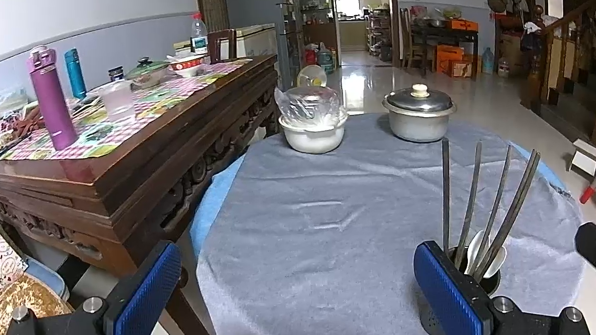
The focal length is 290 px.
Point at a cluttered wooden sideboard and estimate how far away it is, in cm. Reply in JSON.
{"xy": [116, 140], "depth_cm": 44.5}
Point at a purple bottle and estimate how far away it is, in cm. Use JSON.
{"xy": [51, 97], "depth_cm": 41.7}
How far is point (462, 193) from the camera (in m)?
0.537
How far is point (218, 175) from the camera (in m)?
0.686
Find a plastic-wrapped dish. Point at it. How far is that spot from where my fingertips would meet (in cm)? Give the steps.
Where the fingertips would meet: at (294, 237), depth ~ 13.1 cm
Plastic-wrapped dish: at (312, 125), depth ~ 70.6 cm
Forward = object depth - fingertip depth = 70.6 - 13.1 = 57.5 cm
Right of the fingertips ~ 4.4 cm
Down from the fingertips ~ -12.1 cm
Distance = sqrt(forward**2 + right**2 + down**2) = sqrt(57.5**2 + 4.4**2 + (-12.1)**2) = 58.9 cm
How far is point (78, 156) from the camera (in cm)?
40.7
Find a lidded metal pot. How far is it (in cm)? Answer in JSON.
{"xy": [419, 116], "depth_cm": 70.4}
